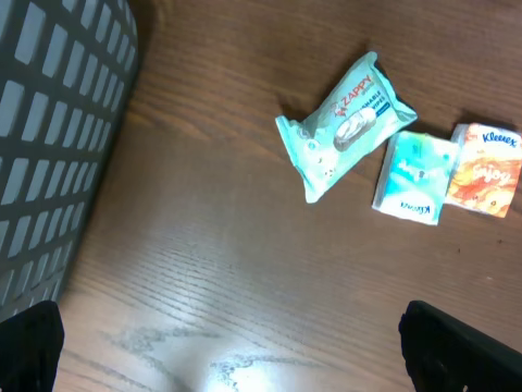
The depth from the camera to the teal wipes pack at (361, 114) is 29.6 cm.
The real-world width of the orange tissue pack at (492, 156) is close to 5.1 cm.
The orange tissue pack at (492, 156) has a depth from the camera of 29.6 cm.
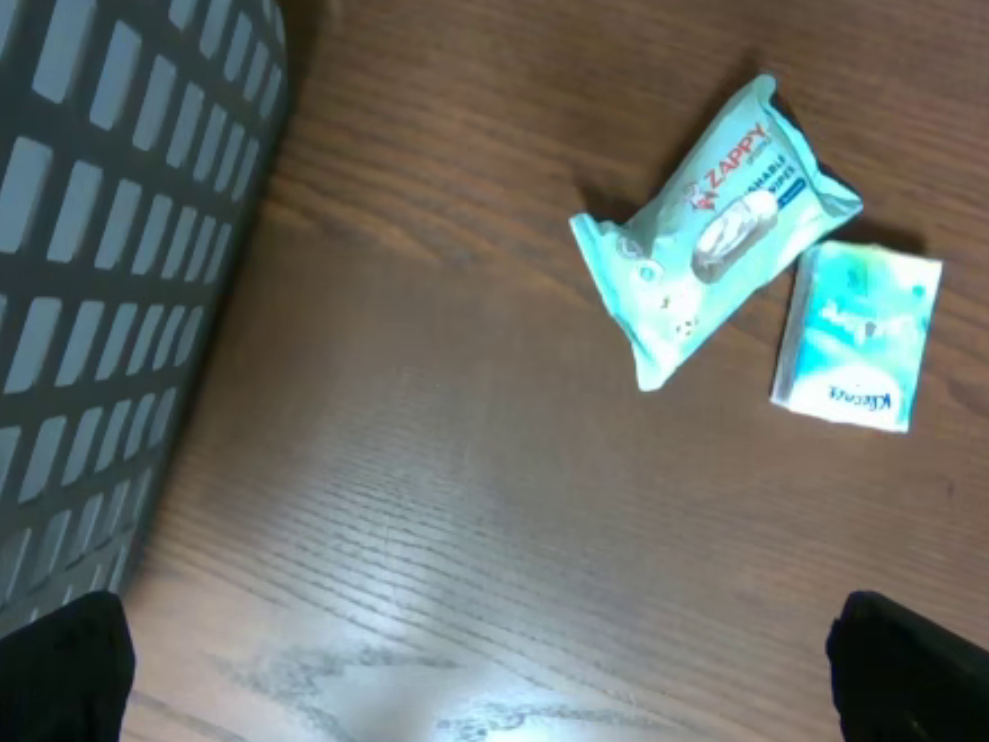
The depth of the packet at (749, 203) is 29.7 cm.
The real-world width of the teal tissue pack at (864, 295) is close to 5.4 cm.
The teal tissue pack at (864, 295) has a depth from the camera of 30.4 cm.
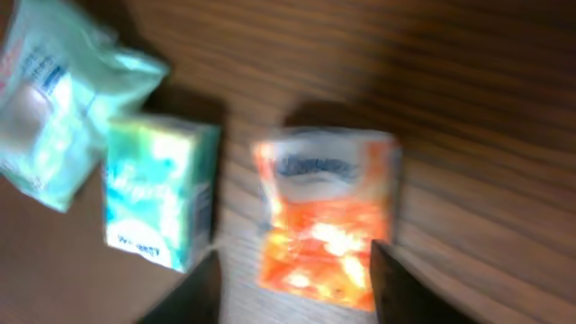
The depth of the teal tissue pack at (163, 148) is 13.3 cm.
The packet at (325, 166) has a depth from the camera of 11.0 cm.
